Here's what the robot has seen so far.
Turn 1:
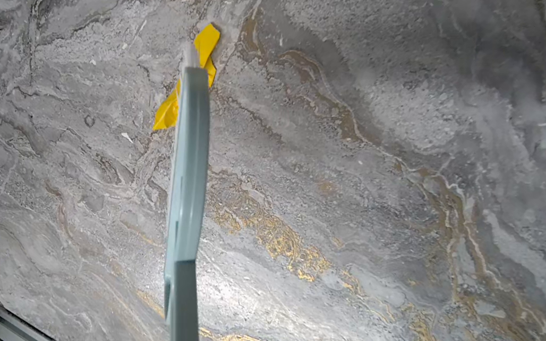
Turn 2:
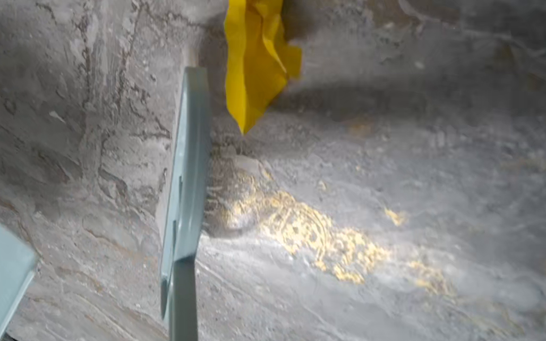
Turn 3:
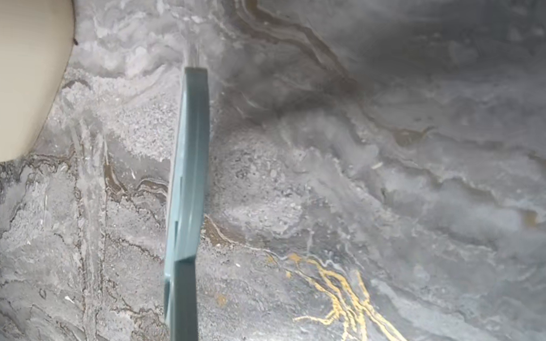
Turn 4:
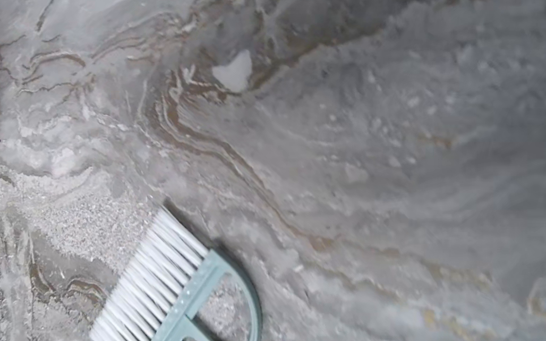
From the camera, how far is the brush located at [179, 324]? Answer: 0.192 meters
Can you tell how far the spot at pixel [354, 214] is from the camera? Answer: 0.175 meters
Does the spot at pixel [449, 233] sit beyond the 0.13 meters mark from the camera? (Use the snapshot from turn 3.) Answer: Yes
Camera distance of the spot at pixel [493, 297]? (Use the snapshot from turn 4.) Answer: 0.162 meters
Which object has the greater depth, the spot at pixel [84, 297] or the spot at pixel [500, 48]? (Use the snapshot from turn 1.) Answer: The spot at pixel [84, 297]
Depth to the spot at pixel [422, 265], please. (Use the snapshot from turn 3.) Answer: 0.177 meters
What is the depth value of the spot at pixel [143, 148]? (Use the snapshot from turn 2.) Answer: 0.202 meters
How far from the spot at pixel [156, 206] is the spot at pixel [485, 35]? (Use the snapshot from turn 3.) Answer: 0.192 meters
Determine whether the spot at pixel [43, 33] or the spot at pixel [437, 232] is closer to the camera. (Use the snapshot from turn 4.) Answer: The spot at pixel [437, 232]
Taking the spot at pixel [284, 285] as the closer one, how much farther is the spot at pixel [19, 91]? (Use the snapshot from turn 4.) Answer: 0.048 meters
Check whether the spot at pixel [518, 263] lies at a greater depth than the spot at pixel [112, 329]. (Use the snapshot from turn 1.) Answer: No
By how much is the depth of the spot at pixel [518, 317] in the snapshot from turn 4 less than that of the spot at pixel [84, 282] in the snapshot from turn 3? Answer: 0.131 meters
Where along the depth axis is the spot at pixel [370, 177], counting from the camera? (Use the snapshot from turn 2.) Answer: 0.165 meters
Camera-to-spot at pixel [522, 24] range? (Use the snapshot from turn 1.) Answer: 0.253 meters
